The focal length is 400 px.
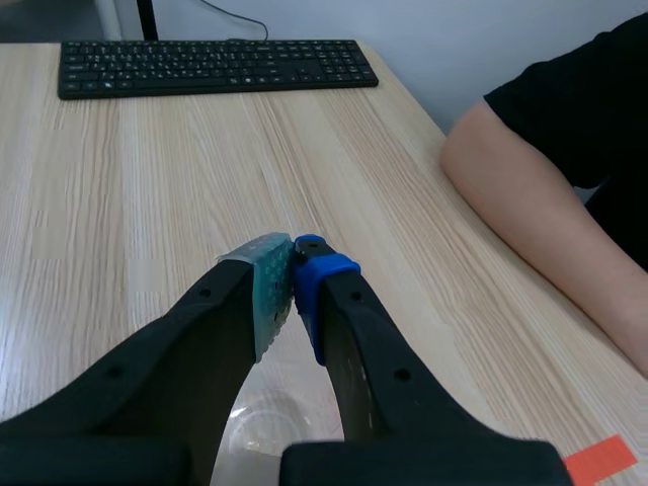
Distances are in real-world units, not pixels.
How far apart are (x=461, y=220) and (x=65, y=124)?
17.66 inches

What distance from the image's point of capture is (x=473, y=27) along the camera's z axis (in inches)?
23.50

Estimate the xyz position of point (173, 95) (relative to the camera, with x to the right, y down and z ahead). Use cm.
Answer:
(-19.7, -18.3, 49.6)

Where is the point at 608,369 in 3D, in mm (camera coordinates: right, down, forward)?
(236, 109, 333)

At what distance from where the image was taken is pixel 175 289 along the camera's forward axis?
0.325m

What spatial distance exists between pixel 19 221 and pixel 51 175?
0.061m

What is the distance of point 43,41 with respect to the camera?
839 mm

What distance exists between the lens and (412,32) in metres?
0.634

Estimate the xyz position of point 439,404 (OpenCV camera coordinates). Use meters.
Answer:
(0.017, 0.025, 0.060)

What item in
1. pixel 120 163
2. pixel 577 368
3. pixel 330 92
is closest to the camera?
pixel 577 368

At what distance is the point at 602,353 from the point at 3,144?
2.007ft

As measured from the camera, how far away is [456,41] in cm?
61.8

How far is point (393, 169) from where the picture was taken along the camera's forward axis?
0.465 meters

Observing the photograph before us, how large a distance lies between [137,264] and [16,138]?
0.223 meters

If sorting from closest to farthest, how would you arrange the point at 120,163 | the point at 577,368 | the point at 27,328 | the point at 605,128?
the point at 27,328
the point at 577,368
the point at 605,128
the point at 120,163

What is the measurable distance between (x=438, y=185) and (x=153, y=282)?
1.042 ft

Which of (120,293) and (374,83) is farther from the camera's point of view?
(374,83)

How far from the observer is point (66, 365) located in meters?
0.274

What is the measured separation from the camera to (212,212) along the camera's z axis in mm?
384

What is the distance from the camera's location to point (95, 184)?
1.259 ft

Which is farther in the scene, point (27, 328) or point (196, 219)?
point (196, 219)

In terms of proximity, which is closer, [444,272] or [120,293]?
[120,293]

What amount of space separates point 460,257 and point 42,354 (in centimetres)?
35.7
